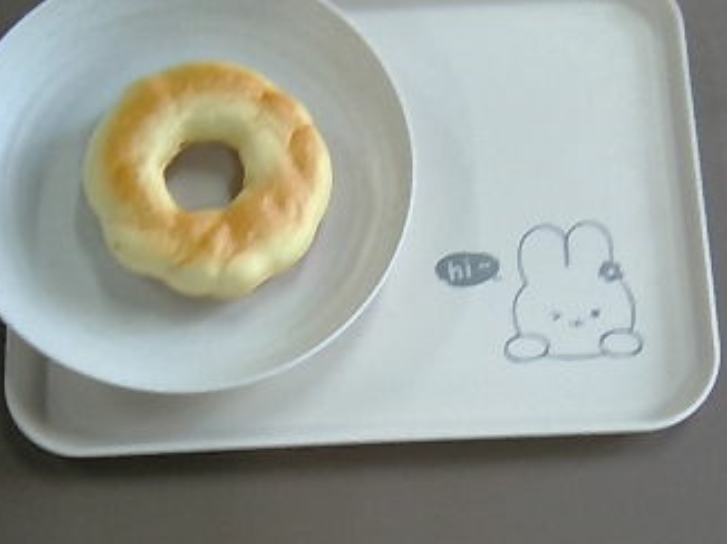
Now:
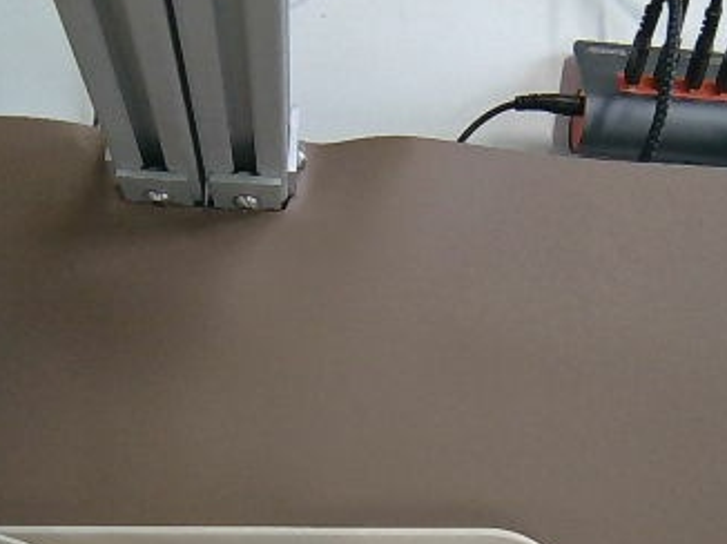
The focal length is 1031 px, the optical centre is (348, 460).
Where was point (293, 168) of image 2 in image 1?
out of view
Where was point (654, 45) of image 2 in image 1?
out of view
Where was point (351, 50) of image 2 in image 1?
out of view
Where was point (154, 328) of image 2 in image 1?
out of view
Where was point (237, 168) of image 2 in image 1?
out of view
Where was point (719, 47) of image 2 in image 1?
out of view
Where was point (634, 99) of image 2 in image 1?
out of view
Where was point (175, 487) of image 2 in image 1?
out of view
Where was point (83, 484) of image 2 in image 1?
out of view
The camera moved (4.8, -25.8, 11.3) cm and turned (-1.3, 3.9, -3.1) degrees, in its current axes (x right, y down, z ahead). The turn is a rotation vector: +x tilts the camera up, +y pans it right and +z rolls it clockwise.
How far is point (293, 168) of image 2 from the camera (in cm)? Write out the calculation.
Same point in image 1: out of view, so can't triangulate
Depth ~ 37.2 cm
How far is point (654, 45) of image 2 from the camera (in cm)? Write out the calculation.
Same point in image 1: out of view, so can't triangulate
Depth ~ 50.3 cm
